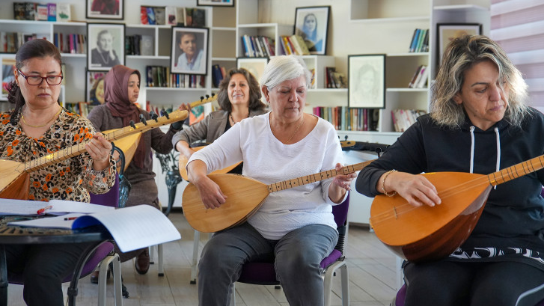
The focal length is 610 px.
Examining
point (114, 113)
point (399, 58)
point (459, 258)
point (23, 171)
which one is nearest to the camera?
point (459, 258)

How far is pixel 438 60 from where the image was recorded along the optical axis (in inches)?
192

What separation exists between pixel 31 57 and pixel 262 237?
99 cm

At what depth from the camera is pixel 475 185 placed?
5.31ft

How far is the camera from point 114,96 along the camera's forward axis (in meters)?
3.53

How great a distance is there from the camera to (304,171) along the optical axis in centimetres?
212

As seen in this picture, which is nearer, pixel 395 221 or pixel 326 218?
pixel 395 221

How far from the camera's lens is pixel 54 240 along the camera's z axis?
1.34 meters

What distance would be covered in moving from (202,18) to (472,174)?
4804mm

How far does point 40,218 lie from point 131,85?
6.84 feet

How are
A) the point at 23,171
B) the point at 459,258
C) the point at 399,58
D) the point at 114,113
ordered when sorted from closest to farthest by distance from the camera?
the point at 459,258, the point at 23,171, the point at 114,113, the point at 399,58

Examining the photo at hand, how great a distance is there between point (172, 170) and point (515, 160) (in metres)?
3.93

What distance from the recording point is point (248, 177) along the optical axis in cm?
216

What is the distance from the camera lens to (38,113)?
2158mm

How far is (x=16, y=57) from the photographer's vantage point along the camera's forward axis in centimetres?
214

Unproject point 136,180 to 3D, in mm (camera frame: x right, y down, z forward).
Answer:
(-768, 157, 3476)

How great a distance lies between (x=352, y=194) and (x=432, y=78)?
114 centimetres

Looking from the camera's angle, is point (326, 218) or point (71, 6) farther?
point (71, 6)

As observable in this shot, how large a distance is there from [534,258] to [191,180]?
3.75 feet

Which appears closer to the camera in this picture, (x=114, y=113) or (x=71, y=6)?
(x=114, y=113)

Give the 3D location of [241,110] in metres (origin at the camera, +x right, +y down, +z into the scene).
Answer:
(-0.18, -0.26, 3.67)

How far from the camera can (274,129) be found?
2243mm

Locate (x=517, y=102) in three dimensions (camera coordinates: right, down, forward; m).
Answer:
(0.71, -0.15, 1.79)
